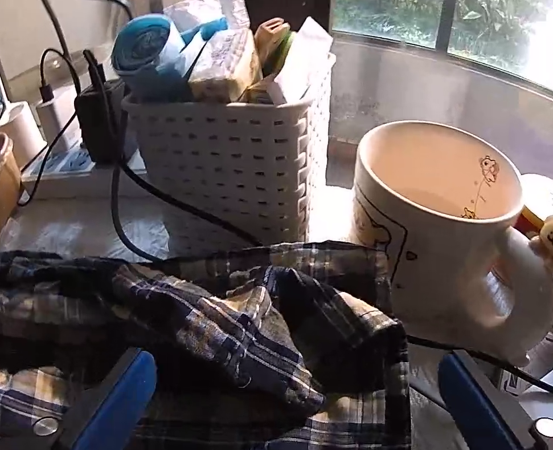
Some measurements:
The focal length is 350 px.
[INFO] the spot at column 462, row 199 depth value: 20.5 cm
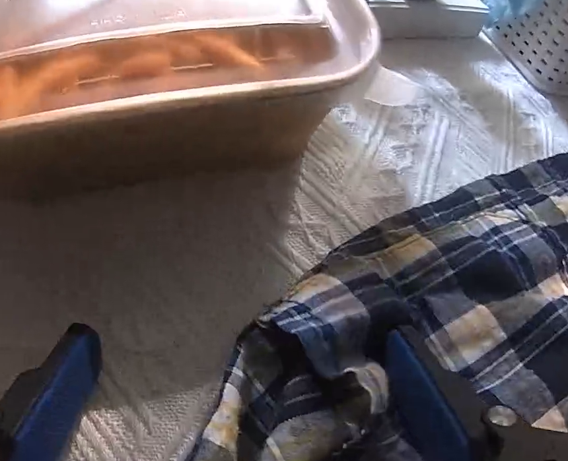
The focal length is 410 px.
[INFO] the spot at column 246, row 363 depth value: 11.3 cm
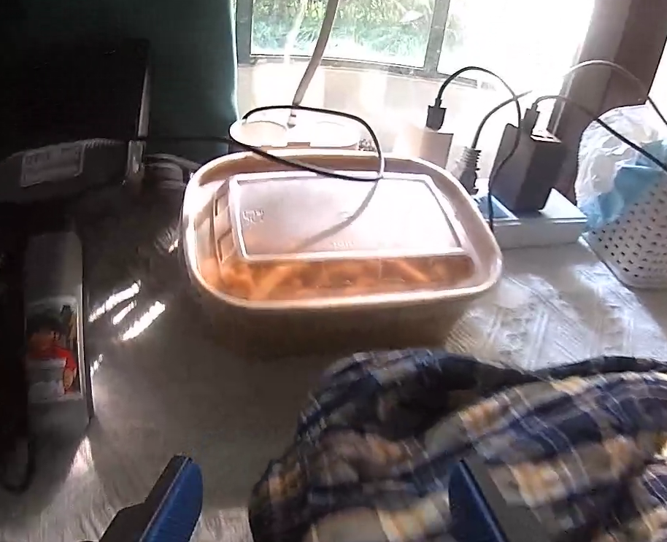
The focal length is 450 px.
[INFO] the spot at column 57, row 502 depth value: 15.4 cm
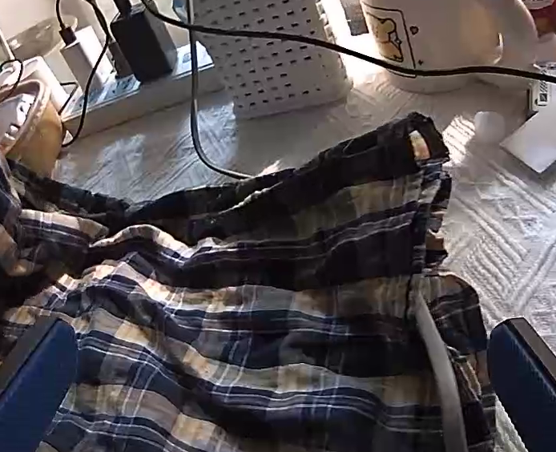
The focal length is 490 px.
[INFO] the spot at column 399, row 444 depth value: 17.0 cm
